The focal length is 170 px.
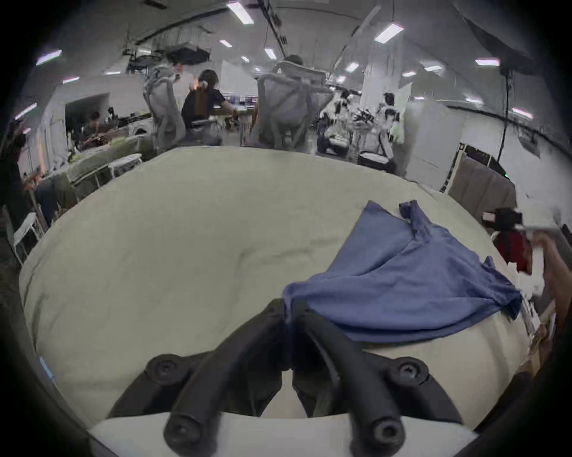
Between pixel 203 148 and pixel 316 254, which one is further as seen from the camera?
pixel 203 148

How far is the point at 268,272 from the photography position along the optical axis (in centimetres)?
23.2

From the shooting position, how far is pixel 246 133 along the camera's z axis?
1.184 metres

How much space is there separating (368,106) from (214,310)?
6319 mm

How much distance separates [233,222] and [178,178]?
340 mm

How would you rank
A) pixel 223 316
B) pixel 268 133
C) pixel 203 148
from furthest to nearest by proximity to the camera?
1. pixel 268 133
2. pixel 203 148
3. pixel 223 316

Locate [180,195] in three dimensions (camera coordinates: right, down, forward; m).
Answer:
(-0.279, -0.087, 0.385)

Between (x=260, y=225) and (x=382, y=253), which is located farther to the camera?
(x=260, y=225)

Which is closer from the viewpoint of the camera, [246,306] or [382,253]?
[246,306]

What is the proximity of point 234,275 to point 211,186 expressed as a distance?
0.322 m

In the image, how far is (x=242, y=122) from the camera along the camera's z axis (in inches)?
45.65

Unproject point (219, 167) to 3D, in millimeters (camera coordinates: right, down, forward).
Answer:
(-251, -230, 578)

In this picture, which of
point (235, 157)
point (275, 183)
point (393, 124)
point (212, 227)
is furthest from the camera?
point (393, 124)

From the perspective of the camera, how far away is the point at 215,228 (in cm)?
29.7

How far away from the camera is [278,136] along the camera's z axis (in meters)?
1.069

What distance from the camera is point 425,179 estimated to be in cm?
245.2

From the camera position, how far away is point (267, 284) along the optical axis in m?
0.216

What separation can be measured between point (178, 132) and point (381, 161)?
113.05 inches

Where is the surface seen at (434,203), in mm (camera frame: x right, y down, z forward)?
(751, -132, 641)

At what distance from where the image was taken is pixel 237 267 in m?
0.231

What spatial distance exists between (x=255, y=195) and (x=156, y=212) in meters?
0.246

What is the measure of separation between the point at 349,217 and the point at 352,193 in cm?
17.0

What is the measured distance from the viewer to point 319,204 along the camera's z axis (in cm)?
41.7
